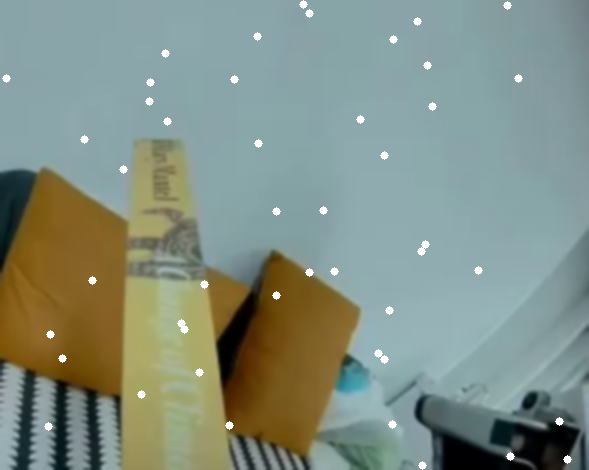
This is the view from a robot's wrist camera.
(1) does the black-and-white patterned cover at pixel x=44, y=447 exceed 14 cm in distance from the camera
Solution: Yes.
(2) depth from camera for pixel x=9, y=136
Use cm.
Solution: 51.9
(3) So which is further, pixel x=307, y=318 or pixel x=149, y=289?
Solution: pixel x=307, y=318
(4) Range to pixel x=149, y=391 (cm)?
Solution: 9.1
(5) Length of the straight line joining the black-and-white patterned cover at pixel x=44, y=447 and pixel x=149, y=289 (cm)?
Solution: 47.4
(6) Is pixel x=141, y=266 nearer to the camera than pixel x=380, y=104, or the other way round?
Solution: pixel x=141, y=266
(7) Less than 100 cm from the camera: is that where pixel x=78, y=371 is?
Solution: Yes.
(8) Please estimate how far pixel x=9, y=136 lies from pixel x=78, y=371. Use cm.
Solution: 51.4
